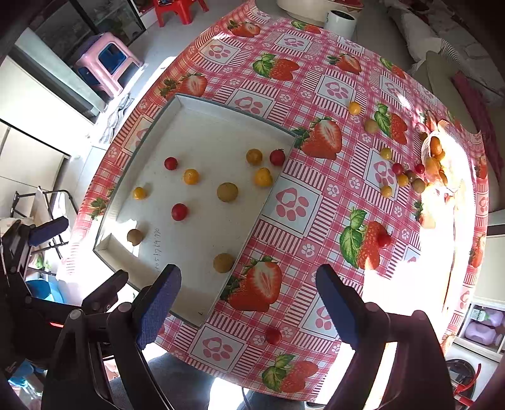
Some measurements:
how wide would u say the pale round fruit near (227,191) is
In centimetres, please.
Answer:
3 cm.
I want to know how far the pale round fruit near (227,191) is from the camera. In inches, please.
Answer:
9 in.
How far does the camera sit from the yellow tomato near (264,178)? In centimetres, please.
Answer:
24 cm.
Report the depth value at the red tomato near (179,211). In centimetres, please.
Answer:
24 cm.
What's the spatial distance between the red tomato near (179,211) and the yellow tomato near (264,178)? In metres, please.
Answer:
0.12 m.
